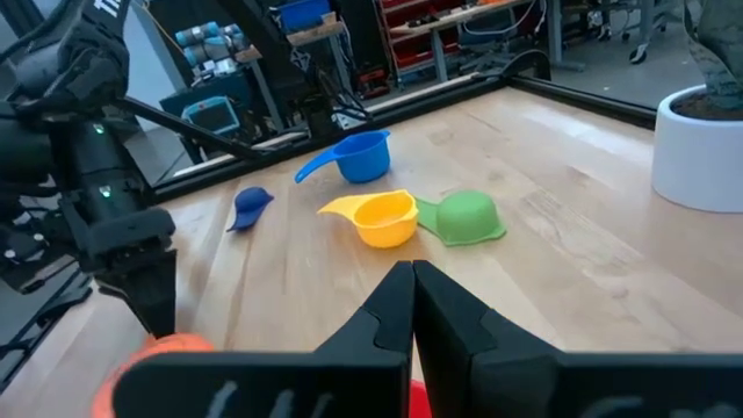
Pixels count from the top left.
The remaining forward travel before the fingers are even with the yellow measuring cup at column 380, row 213 is 11 in.
Laterally, the green cup at column 462, row 220 lies away from the gripper tips by 3 in right.
Projected onto the approach axis, the distance from the fingertips to the green cup at column 462, row 220 comes to 9 in.
